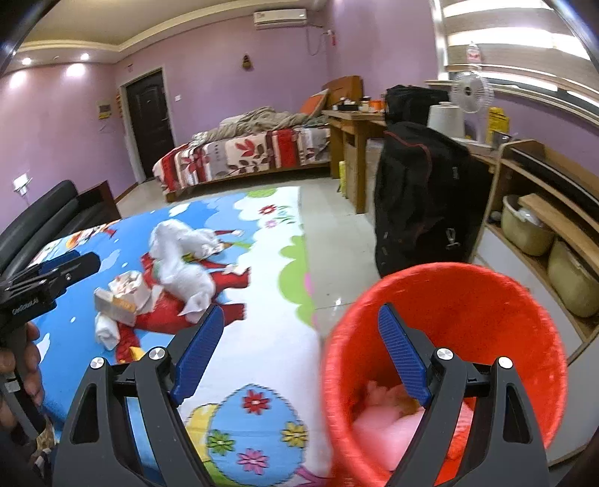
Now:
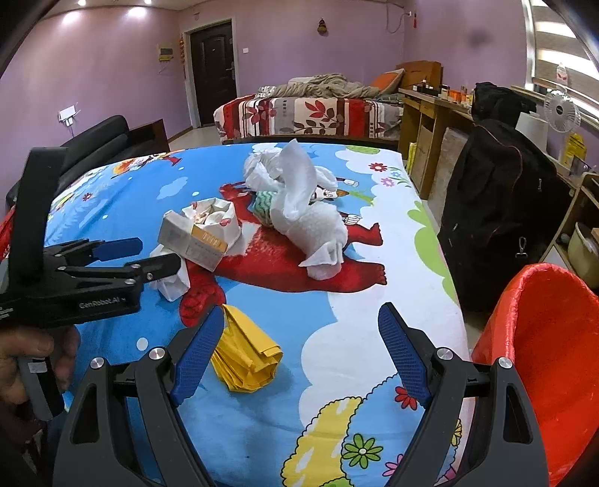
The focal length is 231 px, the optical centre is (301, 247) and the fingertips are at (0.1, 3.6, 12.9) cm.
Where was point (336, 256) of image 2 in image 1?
[203, 304]
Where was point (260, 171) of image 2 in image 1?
[157, 244]
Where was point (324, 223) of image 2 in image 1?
[189, 282]
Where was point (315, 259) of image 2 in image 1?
[187, 309]
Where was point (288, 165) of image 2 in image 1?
[160, 243]
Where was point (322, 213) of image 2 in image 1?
[187, 274]
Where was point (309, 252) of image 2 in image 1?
[185, 304]
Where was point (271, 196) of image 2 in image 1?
[160, 265]
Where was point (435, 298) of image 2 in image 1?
[286, 324]
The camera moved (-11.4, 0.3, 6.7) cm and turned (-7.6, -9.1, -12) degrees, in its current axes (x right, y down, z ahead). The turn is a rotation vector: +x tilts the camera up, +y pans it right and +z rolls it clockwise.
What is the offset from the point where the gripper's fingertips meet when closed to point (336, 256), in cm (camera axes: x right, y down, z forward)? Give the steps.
Match in image 1: (203, 304)
Lens distortion: too large to triangulate
Depth by eye: about 20.0 cm
Right of the camera = (x - centre x) * depth / focal length = (336 - 301) * 20.0 / 231 = 3.0 cm
Down from the camera = (y - centre y) * depth / focal length = (256 - 247) * 20.0 / 231 = 0.8 cm
From the fingertips = (right, down, depth) - fingertips = (3.0, 0.8, 20.0) - (0.1, 3.6, 12.9) = (2.9, -2.8, 7.1) cm
Between the fingers? no
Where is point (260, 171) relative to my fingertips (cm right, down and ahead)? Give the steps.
Match in image 1: (157, 244)
Lens distortion: too large to triangulate
Depth by eye: about 27.5 cm
Right of the camera: about -5.2 cm
Down from the camera: about -9.4 cm
From the fingertips = (right, down, depth) - fingertips = (-5.2, -9.4, 27.5) - (0.1, 3.6, 12.9) = (-5.3, -13.0, 14.6) cm
Between the fingers? no
